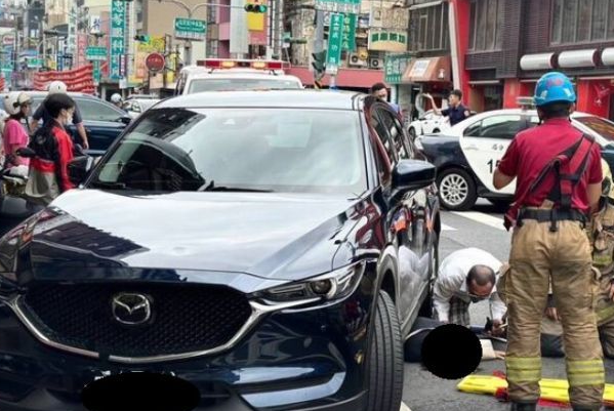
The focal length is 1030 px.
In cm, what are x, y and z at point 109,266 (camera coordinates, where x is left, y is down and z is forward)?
(77, 24, 400)

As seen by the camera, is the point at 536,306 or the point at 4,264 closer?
the point at 4,264

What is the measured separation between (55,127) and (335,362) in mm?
5401

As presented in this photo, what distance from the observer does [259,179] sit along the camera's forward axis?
5.31m

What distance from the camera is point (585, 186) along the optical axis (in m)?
5.17

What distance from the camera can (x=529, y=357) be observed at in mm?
5170

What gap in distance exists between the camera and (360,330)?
415 cm

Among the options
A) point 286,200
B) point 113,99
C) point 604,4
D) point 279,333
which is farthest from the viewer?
point 604,4

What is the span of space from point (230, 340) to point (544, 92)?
2.26 meters

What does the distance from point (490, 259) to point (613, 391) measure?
1.39 m

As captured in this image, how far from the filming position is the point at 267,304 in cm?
391

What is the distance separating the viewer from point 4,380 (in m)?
4.10

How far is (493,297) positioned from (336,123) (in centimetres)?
205

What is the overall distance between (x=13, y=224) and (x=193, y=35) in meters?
60.6

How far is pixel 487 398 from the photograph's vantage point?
18.6 ft

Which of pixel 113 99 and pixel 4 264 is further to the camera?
pixel 113 99

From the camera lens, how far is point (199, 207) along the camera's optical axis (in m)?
4.77

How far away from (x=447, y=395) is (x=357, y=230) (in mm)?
1603

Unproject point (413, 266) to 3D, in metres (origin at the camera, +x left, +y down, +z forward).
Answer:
(-0.61, 0.35, 5.84)

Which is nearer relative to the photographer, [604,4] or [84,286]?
[84,286]

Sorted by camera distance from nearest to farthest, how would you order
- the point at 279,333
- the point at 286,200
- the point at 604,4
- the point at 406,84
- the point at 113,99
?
the point at 279,333
the point at 286,200
the point at 113,99
the point at 604,4
the point at 406,84

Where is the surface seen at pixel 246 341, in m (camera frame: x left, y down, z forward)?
(0.23, 0.52, 3.89)

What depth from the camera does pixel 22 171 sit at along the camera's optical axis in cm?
904
